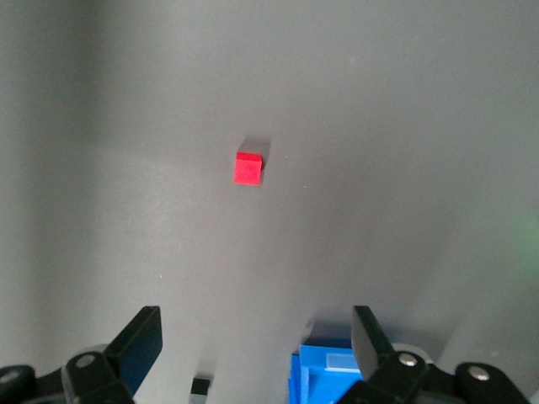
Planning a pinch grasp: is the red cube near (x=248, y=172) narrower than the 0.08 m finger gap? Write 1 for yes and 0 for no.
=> 1
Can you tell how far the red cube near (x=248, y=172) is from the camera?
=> About 18.1 in
